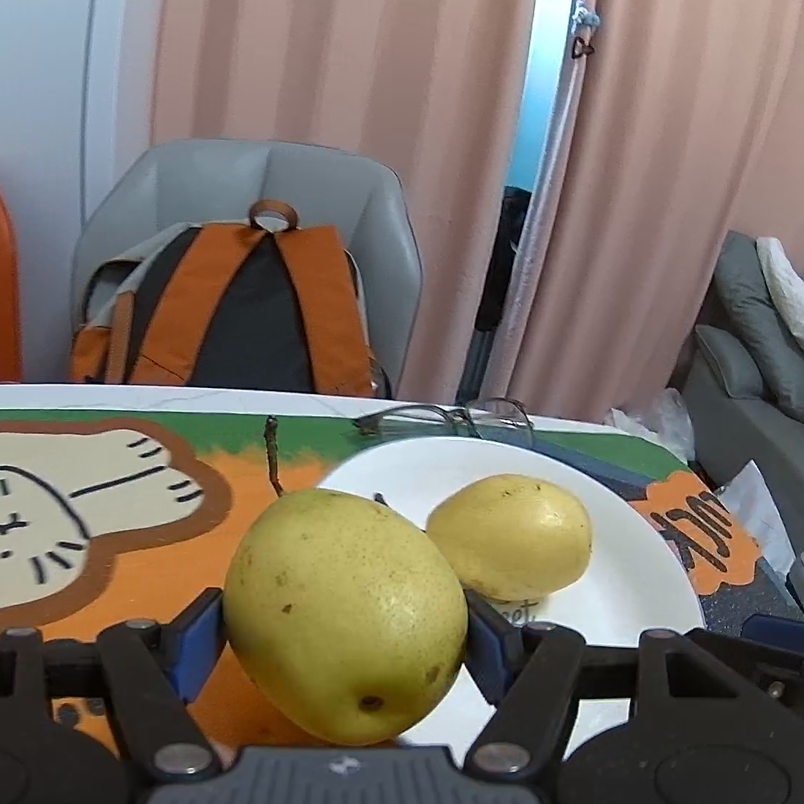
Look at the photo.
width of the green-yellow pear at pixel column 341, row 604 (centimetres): 6.3
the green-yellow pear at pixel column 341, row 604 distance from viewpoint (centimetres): 11.5
